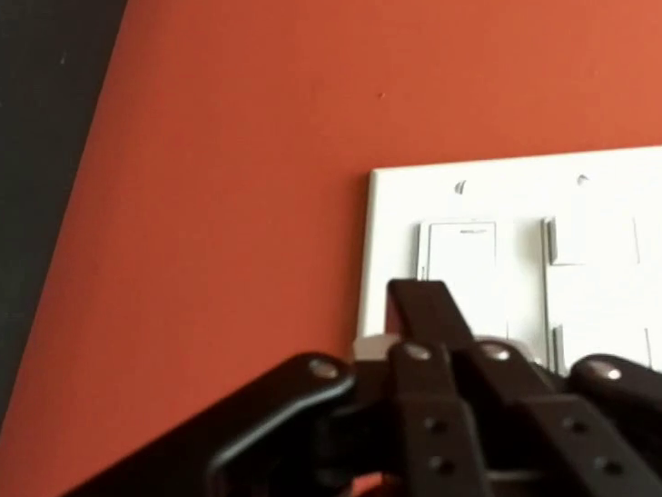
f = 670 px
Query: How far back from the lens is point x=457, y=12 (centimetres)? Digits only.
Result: 30.3
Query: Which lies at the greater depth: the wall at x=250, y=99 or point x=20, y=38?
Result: wall at x=250, y=99
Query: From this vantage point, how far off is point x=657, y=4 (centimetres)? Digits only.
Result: 28.1
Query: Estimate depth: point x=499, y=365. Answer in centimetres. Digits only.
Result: 12.4
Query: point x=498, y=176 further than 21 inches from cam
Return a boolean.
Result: false
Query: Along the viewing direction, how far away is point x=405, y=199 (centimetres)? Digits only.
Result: 26.9
